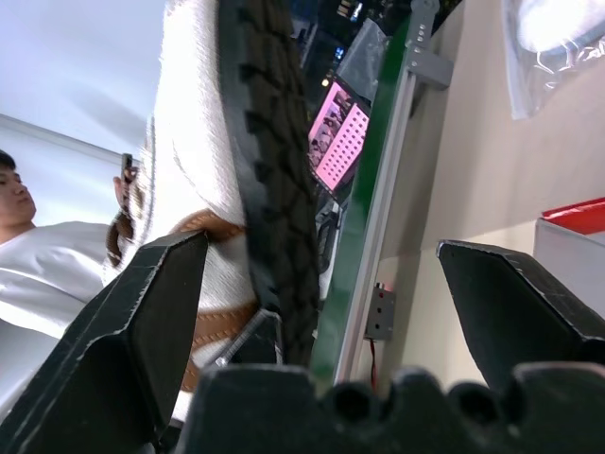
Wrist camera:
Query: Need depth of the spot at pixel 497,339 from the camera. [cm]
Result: 7.9 cm.
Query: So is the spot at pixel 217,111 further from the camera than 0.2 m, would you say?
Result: No.
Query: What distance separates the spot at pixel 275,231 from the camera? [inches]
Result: 3.8 in.
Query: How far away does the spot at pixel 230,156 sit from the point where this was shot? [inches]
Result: 3.8 in.
